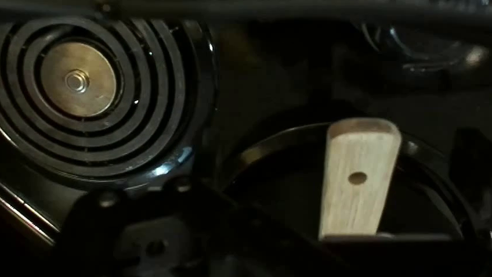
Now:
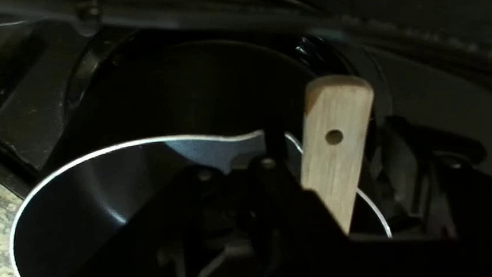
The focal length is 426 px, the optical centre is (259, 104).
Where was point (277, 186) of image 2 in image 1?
on the gripper
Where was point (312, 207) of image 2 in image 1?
on the gripper
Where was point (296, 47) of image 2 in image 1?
hidden
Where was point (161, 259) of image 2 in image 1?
on the gripper
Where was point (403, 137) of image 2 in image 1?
on the gripper
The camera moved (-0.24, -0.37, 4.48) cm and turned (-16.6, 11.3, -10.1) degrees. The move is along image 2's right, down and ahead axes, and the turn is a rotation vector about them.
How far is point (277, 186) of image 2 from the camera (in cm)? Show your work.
Same point in image 1: it moves with the camera, so can't triangulate
Depth by eye ≈ 11.2 cm
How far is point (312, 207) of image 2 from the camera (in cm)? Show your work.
Same point in image 1: it moves with the camera, so can't triangulate
Depth by eye ≈ 9.8 cm
